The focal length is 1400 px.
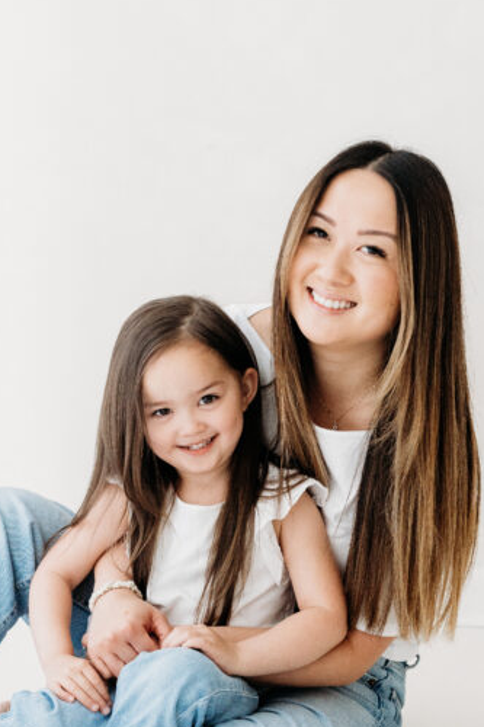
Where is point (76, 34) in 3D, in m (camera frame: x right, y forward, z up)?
(-0.28, 2.38, 0.56)

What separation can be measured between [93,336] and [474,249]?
2.18ft

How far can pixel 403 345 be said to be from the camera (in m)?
1.42

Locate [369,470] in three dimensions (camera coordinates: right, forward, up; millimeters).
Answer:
(131, 1458, -110)

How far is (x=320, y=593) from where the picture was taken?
141 cm

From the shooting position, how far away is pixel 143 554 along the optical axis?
147cm

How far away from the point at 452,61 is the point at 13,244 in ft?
2.64

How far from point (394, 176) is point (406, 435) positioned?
260 mm

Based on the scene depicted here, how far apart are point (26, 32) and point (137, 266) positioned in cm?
44

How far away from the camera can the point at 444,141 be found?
7.81 ft

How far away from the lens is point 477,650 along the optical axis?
7.37 feet

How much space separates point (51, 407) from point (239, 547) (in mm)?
1073

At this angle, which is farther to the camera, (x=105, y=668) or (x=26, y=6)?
(x=26, y=6)

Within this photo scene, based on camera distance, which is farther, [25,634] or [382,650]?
[25,634]

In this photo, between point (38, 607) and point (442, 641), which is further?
point (442, 641)

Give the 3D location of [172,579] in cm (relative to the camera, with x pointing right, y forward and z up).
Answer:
(-7, 147, -23)

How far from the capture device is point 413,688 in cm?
201

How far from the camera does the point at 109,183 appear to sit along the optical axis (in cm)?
240

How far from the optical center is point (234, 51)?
238 centimetres

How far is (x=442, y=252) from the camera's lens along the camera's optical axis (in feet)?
4.68

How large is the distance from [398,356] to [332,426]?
137 millimetres
